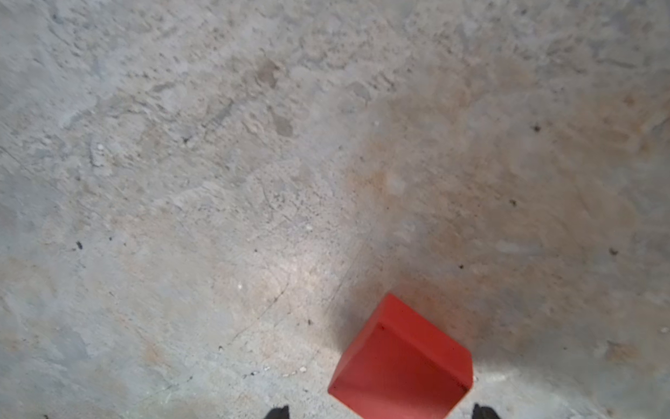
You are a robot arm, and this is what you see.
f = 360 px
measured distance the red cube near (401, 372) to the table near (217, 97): 9 centimetres.
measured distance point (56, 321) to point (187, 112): 10 centimetres.
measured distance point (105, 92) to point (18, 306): 9 centimetres.
